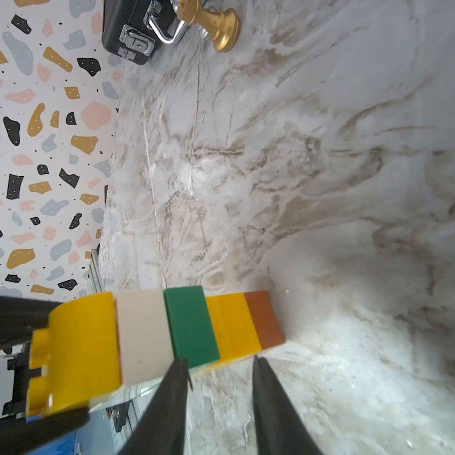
whats the distance to the shut black case at pixel column 130, row 28 from the gripper fingers
(Unit: inches) 14.7 in in a straight line.
how far is the small gold figurine at pixel column 213, row 22 away from the gripper tips
(Unit: inches) About 8.8 in straight-line.
